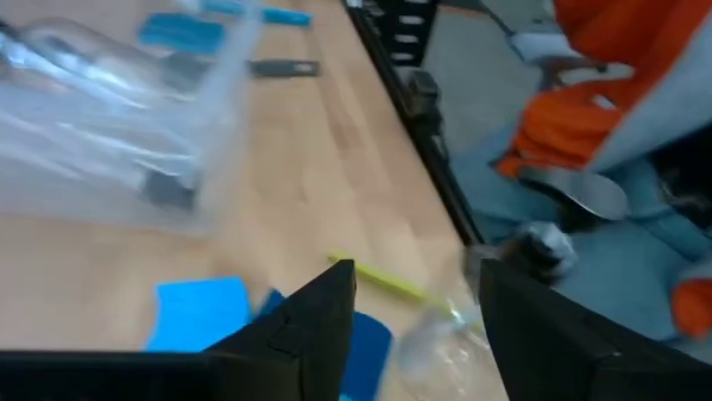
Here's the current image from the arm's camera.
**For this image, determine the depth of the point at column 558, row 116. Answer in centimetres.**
66.7

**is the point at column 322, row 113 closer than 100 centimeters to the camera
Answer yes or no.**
Yes

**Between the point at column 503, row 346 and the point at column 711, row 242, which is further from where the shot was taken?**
point at column 711, row 242

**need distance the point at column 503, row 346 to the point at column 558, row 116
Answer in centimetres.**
70.3

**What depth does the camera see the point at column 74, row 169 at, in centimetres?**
31.6

